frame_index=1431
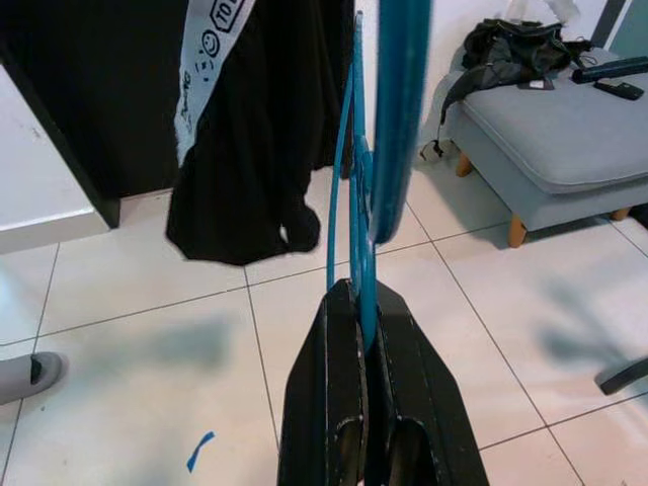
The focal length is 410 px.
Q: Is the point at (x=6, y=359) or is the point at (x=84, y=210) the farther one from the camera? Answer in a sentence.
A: Checking the point at (x=6, y=359) against the point at (x=84, y=210), the farther from the camera turns out to be the point at (x=84, y=210).
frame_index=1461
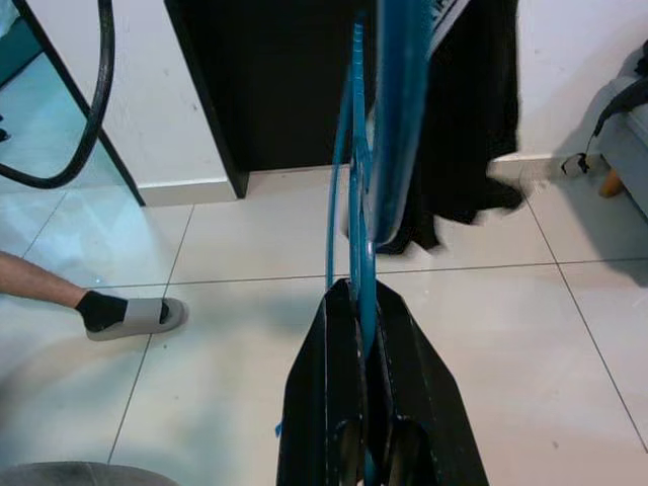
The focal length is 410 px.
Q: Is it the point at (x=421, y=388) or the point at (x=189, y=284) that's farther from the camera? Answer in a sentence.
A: Measured from the camera, the farther of the point at (x=421, y=388) and the point at (x=189, y=284) is the point at (x=189, y=284).
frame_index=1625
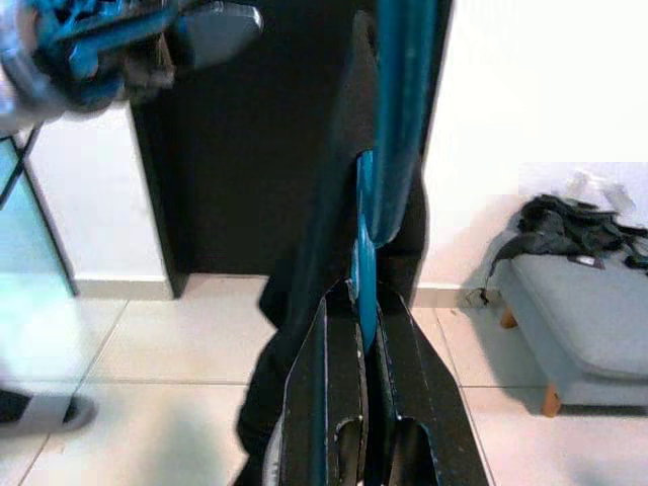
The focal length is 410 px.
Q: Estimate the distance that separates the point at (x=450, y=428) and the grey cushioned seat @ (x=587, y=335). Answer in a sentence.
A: The distance separating the point at (x=450, y=428) and the grey cushioned seat @ (x=587, y=335) is roughly 100.5 cm.
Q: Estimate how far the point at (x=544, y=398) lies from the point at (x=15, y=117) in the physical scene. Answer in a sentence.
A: A straight line from the point at (x=15, y=117) to the point at (x=544, y=398) would be 128.6 cm long.
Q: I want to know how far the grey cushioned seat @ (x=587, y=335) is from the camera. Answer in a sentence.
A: The picture puts the grey cushioned seat @ (x=587, y=335) at a depth of 88.0 cm.
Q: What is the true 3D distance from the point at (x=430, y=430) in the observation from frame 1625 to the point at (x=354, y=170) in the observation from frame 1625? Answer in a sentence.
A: The Euclidean distance from the point at (x=430, y=430) in the observation from frame 1625 to the point at (x=354, y=170) in the observation from frame 1625 measures 6.2 cm.
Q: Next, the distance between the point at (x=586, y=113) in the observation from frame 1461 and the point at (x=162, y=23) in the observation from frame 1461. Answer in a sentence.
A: The point at (x=586, y=113) in the observation from frame 1461 and the point at (x=162, y=23) in the observation from frame 1461 sit about 111.1 cm from each other.
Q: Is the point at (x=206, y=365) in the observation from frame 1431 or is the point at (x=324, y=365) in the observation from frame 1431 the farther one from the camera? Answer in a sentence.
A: Comparing the point at (x=324, y=365) in the observation from frame 1431 and the point at (x=206, y=365) in the observation from frame 1431, the more distant object is the point at (x=206, y=365) in the observation from frame 1431.
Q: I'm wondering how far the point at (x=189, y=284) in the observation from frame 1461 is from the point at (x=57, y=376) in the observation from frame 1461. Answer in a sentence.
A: The estimated distance from the point at (x=189, y=284) in the observation from frame 1461 to the point at (x=57, y=376) in the observation from frame 1461 is 38.8 cm.
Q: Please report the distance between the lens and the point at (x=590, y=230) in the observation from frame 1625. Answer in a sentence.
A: The estimated depth of the point at (x=590, y=230) in the observation from frame 1625 from the camera is 107.5 cm.
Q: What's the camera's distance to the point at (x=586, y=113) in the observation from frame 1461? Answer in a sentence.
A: The camera's distance to the point at (x=586, y=113) in the observation from frame 1461 comes out to 109.4 cm.
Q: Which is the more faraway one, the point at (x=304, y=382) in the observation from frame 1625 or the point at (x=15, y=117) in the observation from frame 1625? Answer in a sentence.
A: In terms of distance to the camera, between the point at (x=304, y=382) in the observation from frame 1625 and the point at (x=15, y=117) in the observation from frame 1625 the larger belongs to the point at (x=15, y=117) in the observation from frame 1625.
